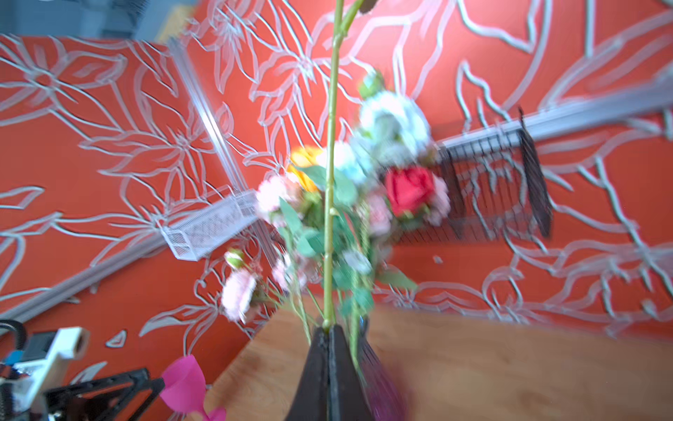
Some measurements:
Suppose the picture is reflected across a vertical line. Would the red rose near (410, 183) then sit to the left or right of the flower near (242, 282)?
A) left
B) right
Answer: A) left
If someone pokes the left side of the red rose near (410, 183) from the camera's perspective, does it slide farther or closer with respect to the flower near (242, 282)?
A) closer
B) farther
Answer: B) farther
